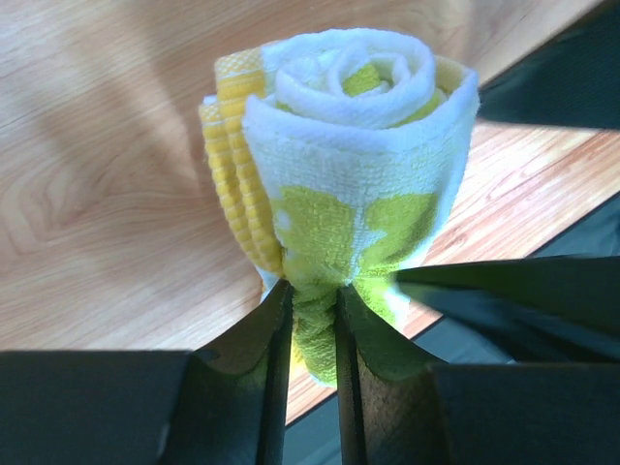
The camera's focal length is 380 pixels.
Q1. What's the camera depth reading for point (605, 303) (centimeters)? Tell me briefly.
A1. The z-distance from the camera to point (605, 303) is 6.4 centimetres.

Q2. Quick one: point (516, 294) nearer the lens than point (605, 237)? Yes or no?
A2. Yes.

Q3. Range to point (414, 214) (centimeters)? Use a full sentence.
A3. From the viewpoint of this photo, point (414, 214) is 9.7 centimetres away.

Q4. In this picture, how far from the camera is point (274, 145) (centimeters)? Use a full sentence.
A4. The distance from the camera to point (274, 145) comes out to 8.4 centimetres.

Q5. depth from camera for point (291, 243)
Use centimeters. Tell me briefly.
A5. Point (291, 243) is at a depth of 10.7 centimetres.

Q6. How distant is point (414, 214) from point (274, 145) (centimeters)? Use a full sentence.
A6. The real-world distance between point (274, 145) and point (414, 214) is approximately 4.0 centimetres.

